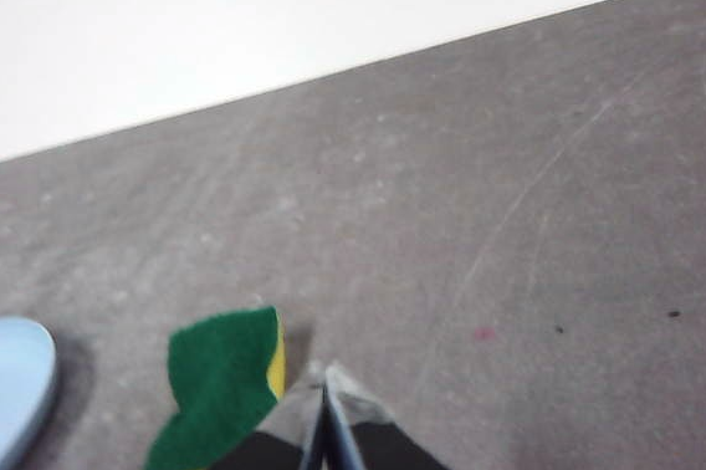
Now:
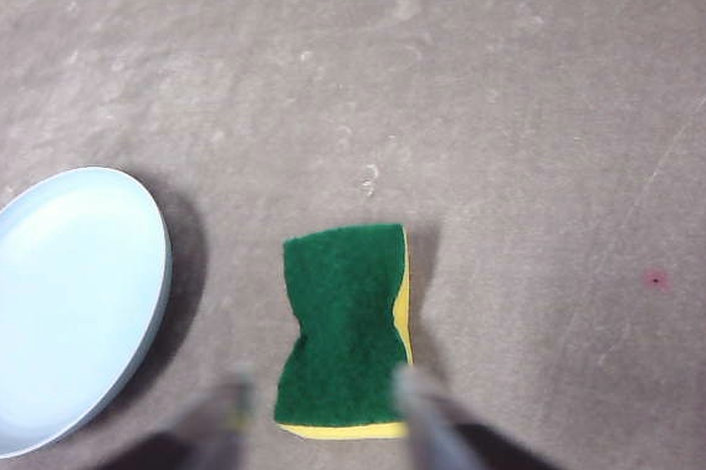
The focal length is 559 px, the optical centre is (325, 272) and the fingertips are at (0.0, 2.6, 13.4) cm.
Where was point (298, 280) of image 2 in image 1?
[180, 361]
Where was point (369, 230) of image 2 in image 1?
[247, 314]
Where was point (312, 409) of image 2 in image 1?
[182, 456]
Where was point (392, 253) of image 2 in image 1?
[266, 327]
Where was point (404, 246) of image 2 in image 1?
[278, 325]
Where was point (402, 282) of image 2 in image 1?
[275, 351]
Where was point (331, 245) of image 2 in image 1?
[212, 327]
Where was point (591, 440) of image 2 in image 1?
[451, 458]
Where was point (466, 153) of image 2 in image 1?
[332, 278]
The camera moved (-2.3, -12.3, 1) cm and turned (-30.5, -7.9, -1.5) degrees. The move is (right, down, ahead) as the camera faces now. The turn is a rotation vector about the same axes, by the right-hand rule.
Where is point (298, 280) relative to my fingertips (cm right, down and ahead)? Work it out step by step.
In image 1: (180, 361)
Lens distortion: small
Without the rotation = (180, 361) rotated by (30.5, 7.9, 1.5) degrees = (257, 50)
Shift in y = 50 - 280 = -230 px
Pixels from centre = 50 - 272 = -222 px
Depth = (focal length · move down - pixels from centre · move ahead) / shift = (559 · (-12.3) - (-222) · 1) / (-230) = (-6875.7 - (-222)) / (-230) = -6653.7 / (-230) = 28.9 cm
Right of the camera = (x - centre x) · depth / focal length = (298 - 325) · 28.9 / 559 = -1.4 cm
Down from the camera = (y - centre y) · depth / focal length = (280 - 272) · 28.9 / 559 = 0.4 cm
From the fingertips = (right, down, depth) - fingertips = (-1.4, 0.4, 28.9) - (0.0, 2.6, 13.4) = (-1.4, -2.2, 15.5) cm
Would the fingertips close on that exact spot? no
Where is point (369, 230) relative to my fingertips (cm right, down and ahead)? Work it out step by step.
In image 1: (247, 314)
Lens distortion: small
Without the rotation = (247, 314) rotated by (30.5, 7.9, 1.5) degrees = (325, -4)
Shift in y = -4 - 230 = -234 px
Pixels from centre = -4 - 272 = -276 px
Depth = (focal length · move down - pixels from centre · move ahead) / shift = (559 · (-12.3) - (-276) · 1) / (-234) = (-6875.7 - (-276)) / (-234) = -6599.7 / (-234) = 28.2 cm
Right of the camera = (x - centre x) · depth / focal length = (369 - 325) · 28.2 / 559 = 2.2 cm
Down from the camera = (y - centre y) · depth / focal length = (230 - 272) · 28.2 / 559 = -2.1 cm
From the fingertips = (right, down, depth) - fingertips = (2.2, -2.1, 28.2) - (0.0, 2.6, 13.4) = (2.2, -4.7, 14.8) cm
Would the fingertips close on that exact spot? no
